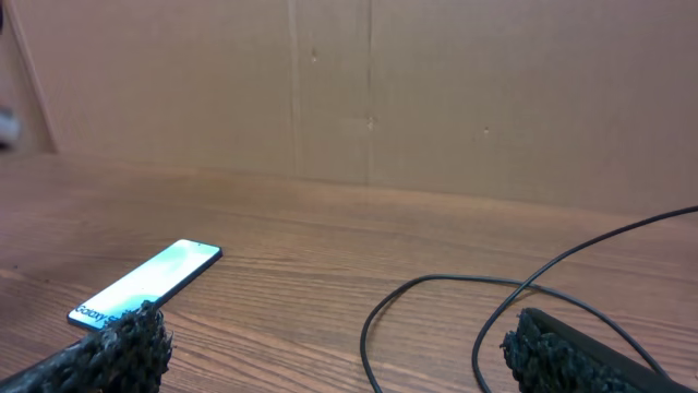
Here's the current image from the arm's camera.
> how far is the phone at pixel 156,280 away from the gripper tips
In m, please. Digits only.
0.382
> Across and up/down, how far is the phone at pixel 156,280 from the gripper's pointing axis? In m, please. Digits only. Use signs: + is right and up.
-0.219, -0.185
